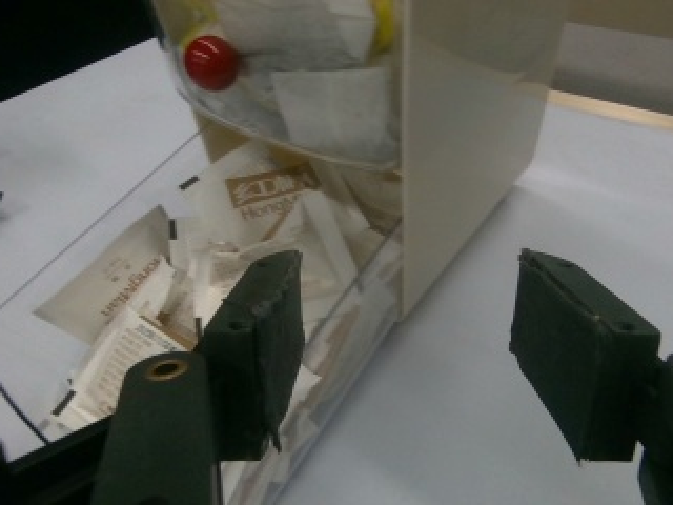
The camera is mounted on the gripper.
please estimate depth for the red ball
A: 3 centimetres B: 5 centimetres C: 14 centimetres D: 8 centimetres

C

